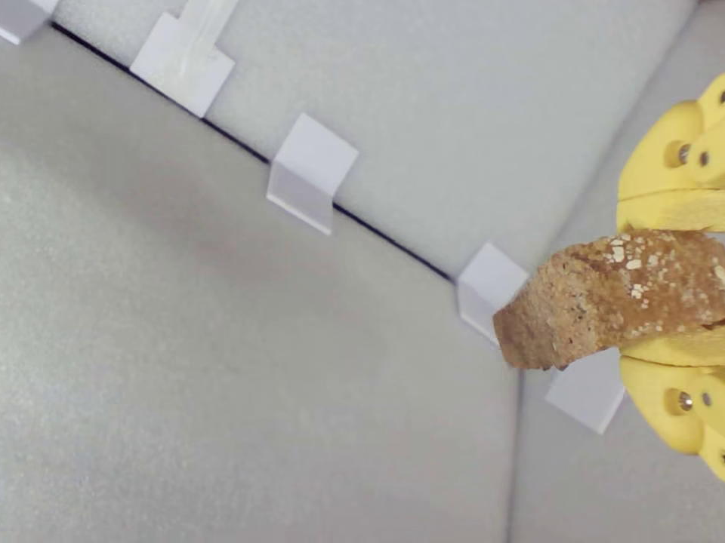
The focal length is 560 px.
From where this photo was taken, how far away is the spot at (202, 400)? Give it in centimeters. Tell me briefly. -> The spot at (202, 400) is at a depth of 33.7 cm.
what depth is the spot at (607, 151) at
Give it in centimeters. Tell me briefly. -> Looking through the camera, the spot at (607, 151) is about 50.8 cm away.
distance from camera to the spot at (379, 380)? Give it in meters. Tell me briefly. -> The distance from the camera to the spot at (379, 380) is 0.417 m.
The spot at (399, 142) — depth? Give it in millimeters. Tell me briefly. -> Measured from the camera, the spot at (399, 142) is 490 mm away.
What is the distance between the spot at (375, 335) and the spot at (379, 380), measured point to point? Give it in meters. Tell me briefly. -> The distance from the spot at (375, 335) to the spot at (379, 380) is 0.038 m.
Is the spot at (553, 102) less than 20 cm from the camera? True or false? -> False.
